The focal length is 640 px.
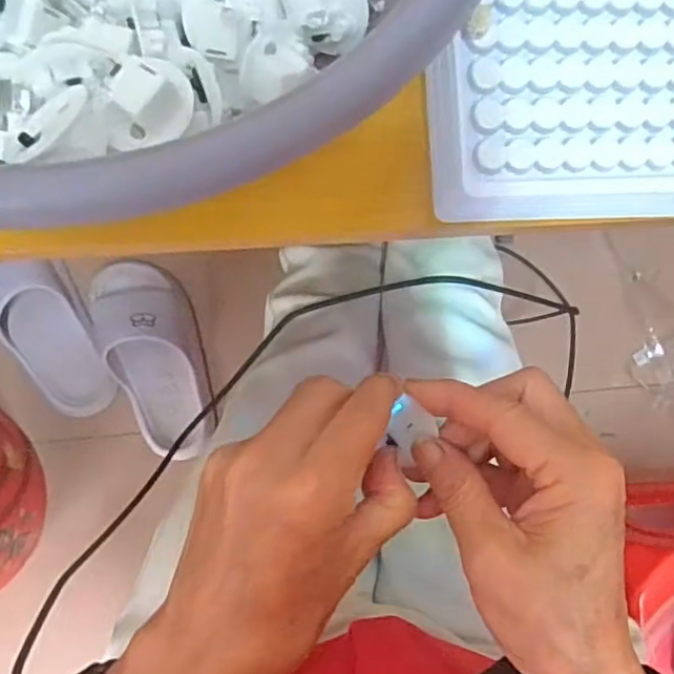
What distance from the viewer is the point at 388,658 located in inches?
11.93

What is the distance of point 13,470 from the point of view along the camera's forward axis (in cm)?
69.8

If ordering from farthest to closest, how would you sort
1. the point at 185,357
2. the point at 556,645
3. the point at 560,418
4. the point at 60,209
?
the point at 185,357 → the point at 560,418 → the point at 556,645 → the point at 60,209

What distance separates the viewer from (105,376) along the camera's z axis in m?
0.760

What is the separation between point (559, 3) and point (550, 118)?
0.045 m

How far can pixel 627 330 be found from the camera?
0.792m

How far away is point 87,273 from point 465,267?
18.71 inches

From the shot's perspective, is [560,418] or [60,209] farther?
[560,418]

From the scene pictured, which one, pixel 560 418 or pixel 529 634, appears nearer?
pixel 529 634

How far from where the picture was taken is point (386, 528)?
0.778 ft

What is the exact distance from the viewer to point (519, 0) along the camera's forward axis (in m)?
0.253

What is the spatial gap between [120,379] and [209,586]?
571mm

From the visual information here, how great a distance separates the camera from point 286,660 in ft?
0.701

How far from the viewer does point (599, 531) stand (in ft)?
0.664

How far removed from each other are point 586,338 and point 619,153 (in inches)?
22.91

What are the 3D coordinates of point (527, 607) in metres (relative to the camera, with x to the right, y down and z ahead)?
(0.064, 0.091, 0.203)

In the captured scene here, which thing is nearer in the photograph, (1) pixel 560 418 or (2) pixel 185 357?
(1) pixel 560 418

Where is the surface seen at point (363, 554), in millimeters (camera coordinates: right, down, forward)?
(10, 80, 230)

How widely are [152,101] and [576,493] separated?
184mm

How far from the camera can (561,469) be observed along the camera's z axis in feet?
0.685

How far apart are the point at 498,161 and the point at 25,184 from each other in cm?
16.1

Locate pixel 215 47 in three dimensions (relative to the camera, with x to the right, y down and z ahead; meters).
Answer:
(-0.041, -0.100, 0.242)

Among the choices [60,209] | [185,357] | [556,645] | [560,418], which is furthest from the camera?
[185,357]
